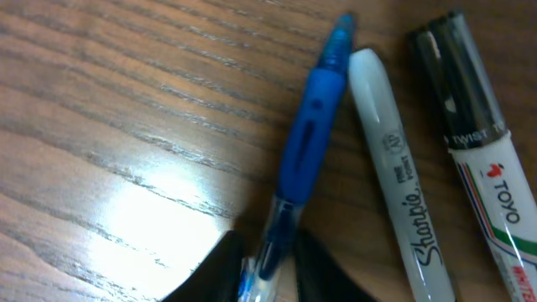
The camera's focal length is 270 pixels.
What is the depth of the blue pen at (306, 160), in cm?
8.5
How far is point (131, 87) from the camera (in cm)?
9.1
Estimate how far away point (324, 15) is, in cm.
8.5
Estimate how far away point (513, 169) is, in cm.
7.8
